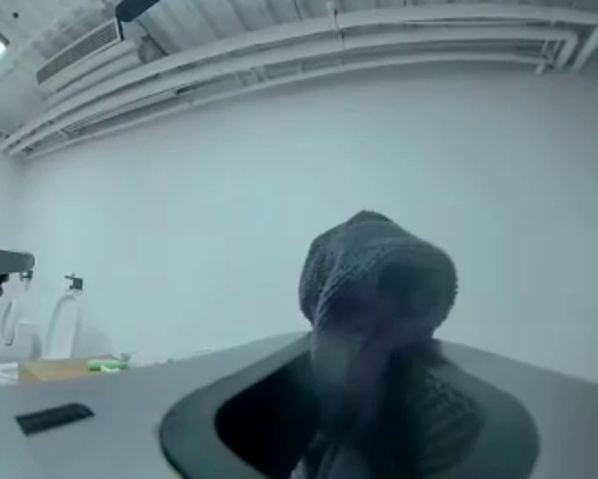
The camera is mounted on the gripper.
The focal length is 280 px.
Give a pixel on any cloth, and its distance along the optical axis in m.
(373, 286), 0.09 metres

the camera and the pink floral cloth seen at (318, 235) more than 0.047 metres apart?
I'd need a view that shows the pink floral cloth, and this one doesn't.

